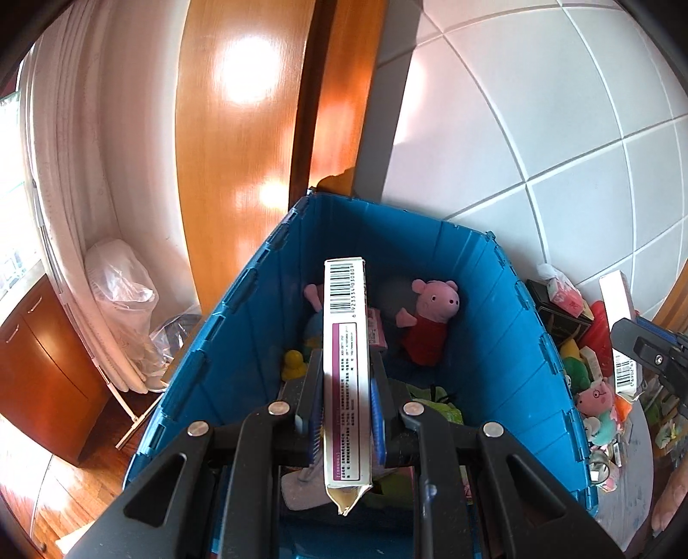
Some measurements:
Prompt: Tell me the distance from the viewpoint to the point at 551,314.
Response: That's 22.6 in.

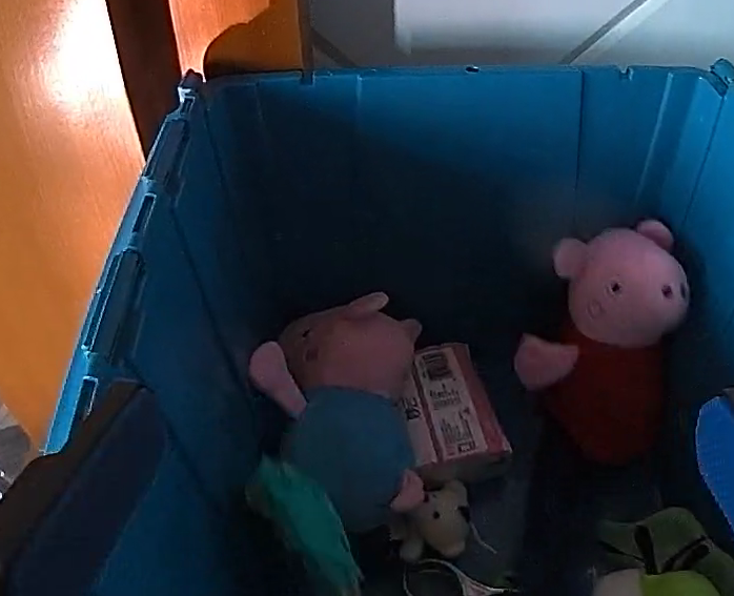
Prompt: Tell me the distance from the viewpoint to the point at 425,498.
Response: That's 18.8 in.

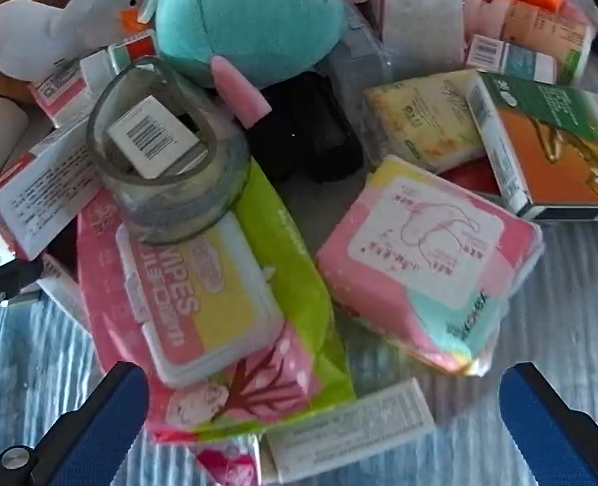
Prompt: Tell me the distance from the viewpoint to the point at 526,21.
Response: That's 8.9 in.

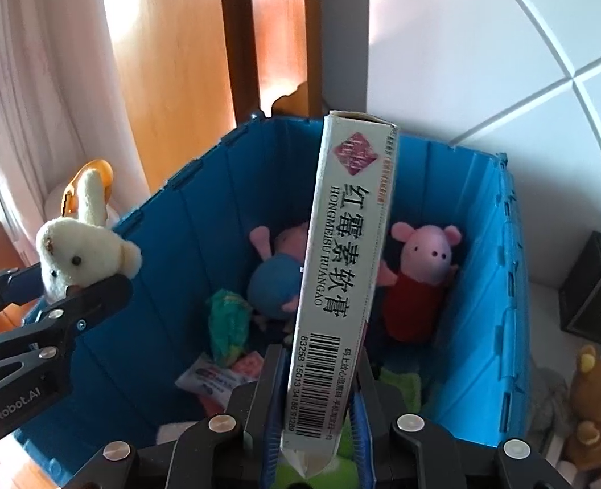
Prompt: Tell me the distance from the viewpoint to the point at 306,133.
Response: That's 21.7 in.

